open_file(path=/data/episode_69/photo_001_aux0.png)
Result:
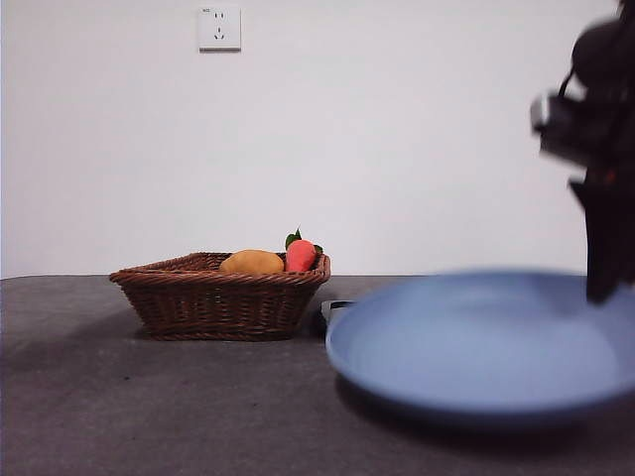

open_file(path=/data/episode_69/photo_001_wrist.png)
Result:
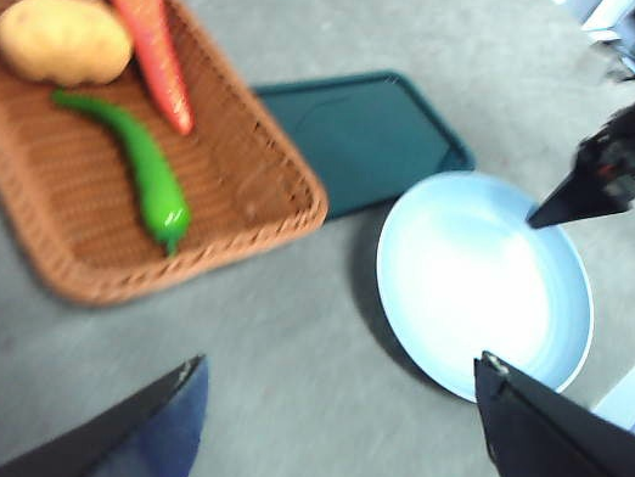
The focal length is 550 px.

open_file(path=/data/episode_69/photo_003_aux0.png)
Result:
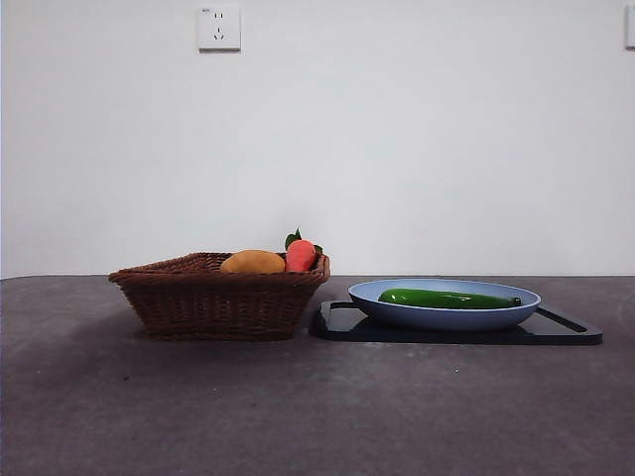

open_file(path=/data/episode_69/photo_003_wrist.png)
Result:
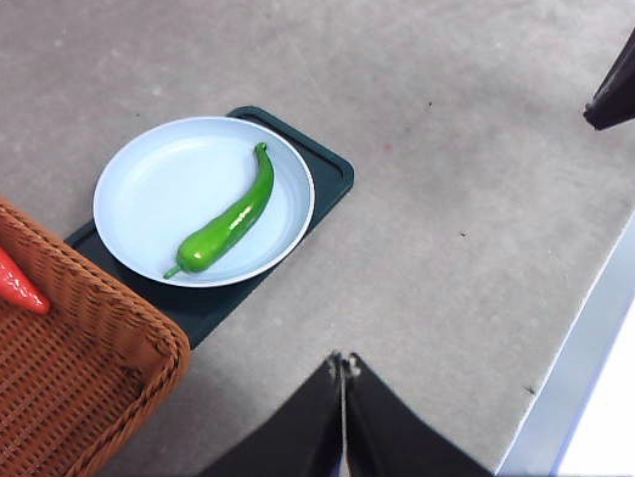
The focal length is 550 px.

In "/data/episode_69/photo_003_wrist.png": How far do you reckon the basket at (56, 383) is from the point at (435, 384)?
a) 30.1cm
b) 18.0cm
a) 30.1cm
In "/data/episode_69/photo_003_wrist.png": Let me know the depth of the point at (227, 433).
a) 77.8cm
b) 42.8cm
b) 42.8cm
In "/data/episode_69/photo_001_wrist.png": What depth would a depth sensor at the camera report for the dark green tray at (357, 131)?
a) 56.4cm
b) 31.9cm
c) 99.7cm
a) 56.4cm
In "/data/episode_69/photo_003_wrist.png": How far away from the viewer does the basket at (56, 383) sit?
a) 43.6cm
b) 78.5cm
a) 43.6cm
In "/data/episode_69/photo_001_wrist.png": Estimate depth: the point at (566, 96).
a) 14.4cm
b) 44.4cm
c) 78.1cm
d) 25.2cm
c) 78.1cm
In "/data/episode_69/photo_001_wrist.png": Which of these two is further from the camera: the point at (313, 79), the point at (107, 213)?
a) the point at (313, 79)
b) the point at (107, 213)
a) the point at (313, 79)
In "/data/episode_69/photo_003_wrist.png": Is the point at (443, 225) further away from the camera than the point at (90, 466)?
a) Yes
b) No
a) Yes
